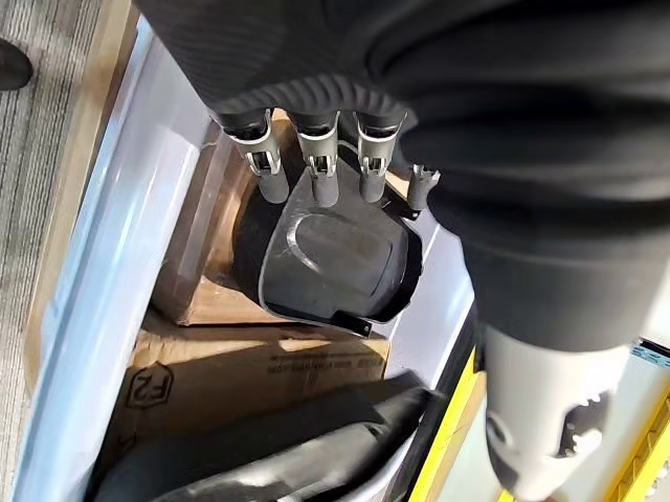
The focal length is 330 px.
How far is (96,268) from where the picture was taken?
0.132 metres

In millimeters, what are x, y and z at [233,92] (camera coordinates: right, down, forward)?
(-27, -44, 82)

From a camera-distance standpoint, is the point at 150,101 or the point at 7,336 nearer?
the point at 150,101

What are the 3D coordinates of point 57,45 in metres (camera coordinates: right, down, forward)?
(-0.417, -0.329, 0.471)

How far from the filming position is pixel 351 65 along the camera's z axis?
6.2cm

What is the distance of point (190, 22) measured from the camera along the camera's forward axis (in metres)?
0.063

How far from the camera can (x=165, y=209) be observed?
0.133 metres

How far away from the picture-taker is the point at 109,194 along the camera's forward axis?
131mm

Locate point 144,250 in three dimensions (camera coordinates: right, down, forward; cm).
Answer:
(-8.0, -0.8, 13.3)

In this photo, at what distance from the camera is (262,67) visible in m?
0.071

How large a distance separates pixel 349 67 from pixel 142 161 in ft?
0.334

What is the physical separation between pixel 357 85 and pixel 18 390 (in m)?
0.847

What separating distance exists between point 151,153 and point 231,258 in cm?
11.2

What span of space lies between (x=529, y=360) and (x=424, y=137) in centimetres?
4.6

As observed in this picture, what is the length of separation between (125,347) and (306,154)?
11.8 centimetres

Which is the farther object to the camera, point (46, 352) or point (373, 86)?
point (46, 352)

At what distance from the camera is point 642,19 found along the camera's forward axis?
1.38 inches

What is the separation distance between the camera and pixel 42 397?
139 millimetres

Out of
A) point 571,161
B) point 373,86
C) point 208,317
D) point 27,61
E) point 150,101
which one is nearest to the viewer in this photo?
point 571,161

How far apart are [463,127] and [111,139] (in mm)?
142

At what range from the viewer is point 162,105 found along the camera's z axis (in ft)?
0.412

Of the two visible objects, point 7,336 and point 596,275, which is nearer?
point 596,275

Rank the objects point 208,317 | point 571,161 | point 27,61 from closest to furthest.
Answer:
1. point 571,161
2. point 208,317
3. point 27,61
